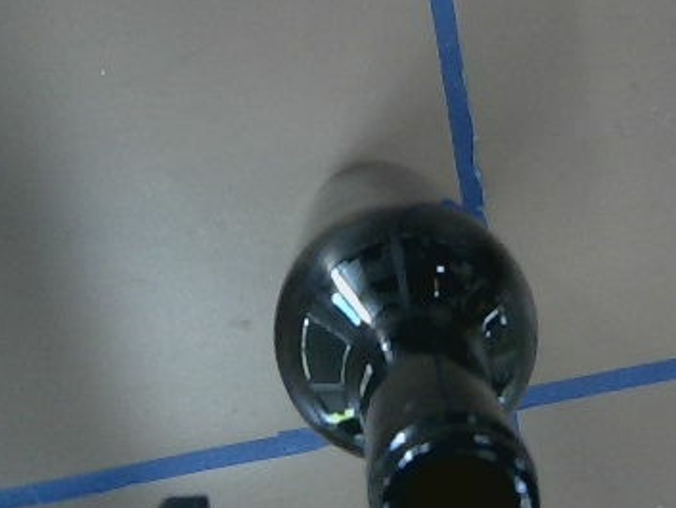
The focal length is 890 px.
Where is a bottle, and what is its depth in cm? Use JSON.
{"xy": [403, 321], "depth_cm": 21.1}
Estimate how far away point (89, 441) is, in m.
0.389
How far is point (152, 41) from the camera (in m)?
0.369
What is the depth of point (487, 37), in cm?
38.0
